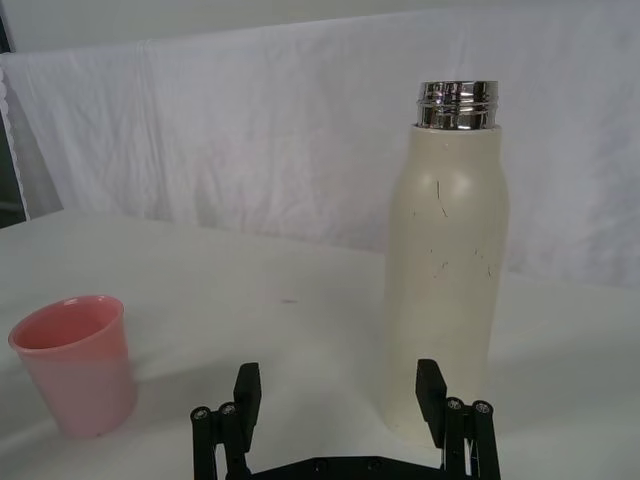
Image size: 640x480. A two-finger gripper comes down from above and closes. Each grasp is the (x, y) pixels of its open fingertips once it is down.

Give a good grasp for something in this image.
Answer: [[2, 383], [145, 332]]

